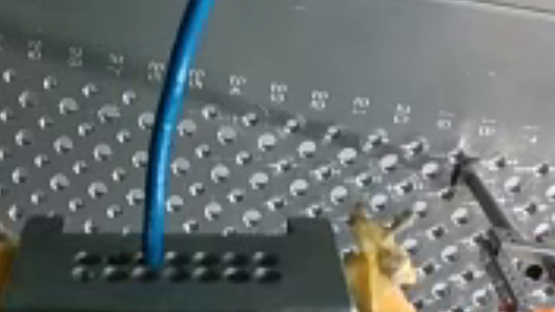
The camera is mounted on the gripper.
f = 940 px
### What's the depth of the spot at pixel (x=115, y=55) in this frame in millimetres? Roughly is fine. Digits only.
456

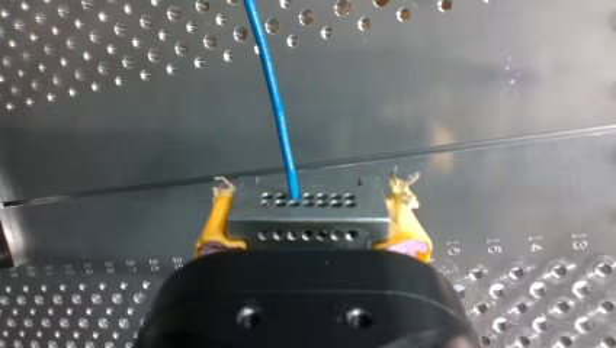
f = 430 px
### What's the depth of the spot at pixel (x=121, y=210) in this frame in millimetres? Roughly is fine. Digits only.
304

